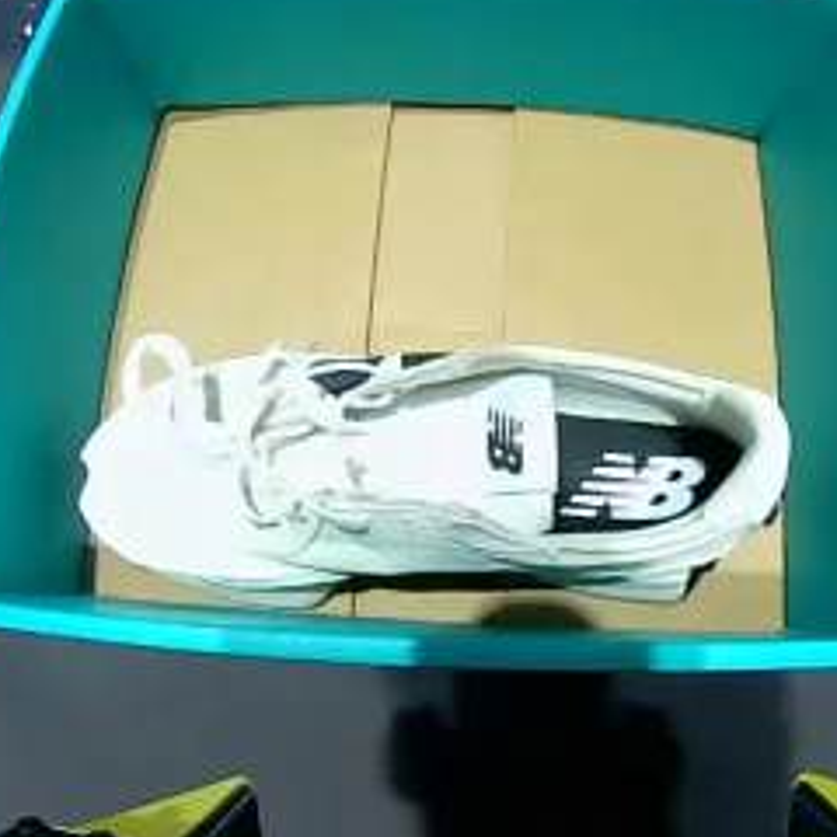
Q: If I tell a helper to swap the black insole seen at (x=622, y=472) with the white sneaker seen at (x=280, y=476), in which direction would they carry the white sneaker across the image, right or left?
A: Right.
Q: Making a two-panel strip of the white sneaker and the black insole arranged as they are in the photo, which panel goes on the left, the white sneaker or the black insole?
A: The white sneaker.
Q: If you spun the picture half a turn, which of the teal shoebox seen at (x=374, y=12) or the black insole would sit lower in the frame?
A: The teal shoebox.
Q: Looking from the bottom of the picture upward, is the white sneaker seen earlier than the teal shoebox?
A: Yes.
